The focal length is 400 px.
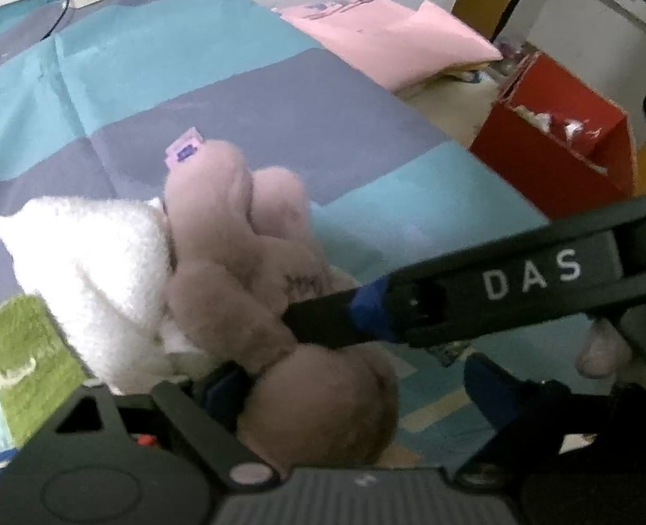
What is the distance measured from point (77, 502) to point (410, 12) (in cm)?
82.5

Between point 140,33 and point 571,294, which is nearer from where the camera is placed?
point 571,294

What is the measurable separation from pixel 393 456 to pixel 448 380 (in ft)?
0.169

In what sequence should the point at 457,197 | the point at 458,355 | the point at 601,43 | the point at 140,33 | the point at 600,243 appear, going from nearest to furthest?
the point at 600,243 < the point at 458,355 < the point at 457,197 < the point at 140,33 < the point at 601,43

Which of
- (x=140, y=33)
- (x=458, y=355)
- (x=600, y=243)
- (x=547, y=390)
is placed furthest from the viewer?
(x=140, y=33)

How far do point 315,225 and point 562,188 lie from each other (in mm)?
298

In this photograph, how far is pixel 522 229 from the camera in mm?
265

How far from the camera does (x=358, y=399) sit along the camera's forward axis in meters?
0.126

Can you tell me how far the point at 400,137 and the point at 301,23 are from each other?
35.5 centimetres

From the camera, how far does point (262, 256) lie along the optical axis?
0.154 meters

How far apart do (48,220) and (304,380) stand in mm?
118

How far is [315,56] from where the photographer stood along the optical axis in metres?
0.355

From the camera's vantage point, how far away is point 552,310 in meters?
0.066

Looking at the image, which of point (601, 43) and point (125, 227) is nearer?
point (125, 227)

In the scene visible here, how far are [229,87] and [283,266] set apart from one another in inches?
8.75

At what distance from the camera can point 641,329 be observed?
0.090 m

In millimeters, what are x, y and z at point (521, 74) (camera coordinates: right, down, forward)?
(255, -251, 429)

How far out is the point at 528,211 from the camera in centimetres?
27.8

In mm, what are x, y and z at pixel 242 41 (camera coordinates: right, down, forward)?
(-88, -225, 354)

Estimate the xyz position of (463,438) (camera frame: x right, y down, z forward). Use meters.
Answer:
(0.069, 0.090, 0.176)

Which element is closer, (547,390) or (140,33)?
(547,390)

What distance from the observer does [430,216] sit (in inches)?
10.10

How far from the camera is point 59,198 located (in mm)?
140
